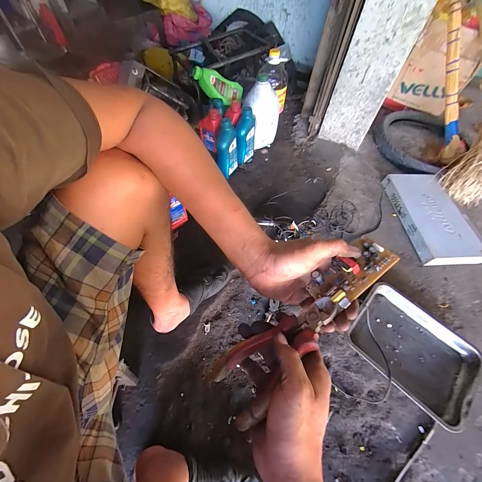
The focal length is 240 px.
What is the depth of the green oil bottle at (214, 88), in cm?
104.6
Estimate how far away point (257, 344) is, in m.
0.275
